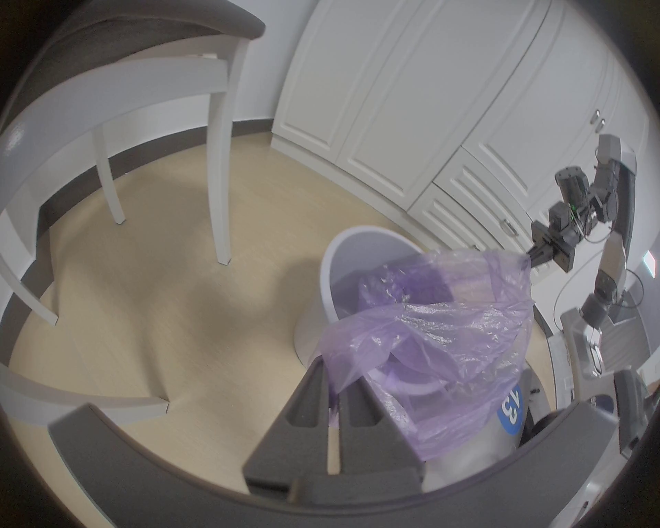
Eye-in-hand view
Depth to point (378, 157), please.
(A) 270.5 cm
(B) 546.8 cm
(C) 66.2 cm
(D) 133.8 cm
(C) 66.2 cm
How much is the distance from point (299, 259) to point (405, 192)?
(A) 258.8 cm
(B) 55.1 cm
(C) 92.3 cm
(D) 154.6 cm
(B) 55.1 cm
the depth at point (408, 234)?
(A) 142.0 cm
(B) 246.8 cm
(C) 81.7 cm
(C) 81.7 cm
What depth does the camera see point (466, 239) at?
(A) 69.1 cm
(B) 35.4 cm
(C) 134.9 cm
(A) 69.1 cm
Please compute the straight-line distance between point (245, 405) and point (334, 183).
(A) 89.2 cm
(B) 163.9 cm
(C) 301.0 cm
(A) 89.2 cm
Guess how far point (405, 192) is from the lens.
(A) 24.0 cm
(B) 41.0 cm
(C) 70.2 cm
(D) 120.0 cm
(C) 70.2 cm
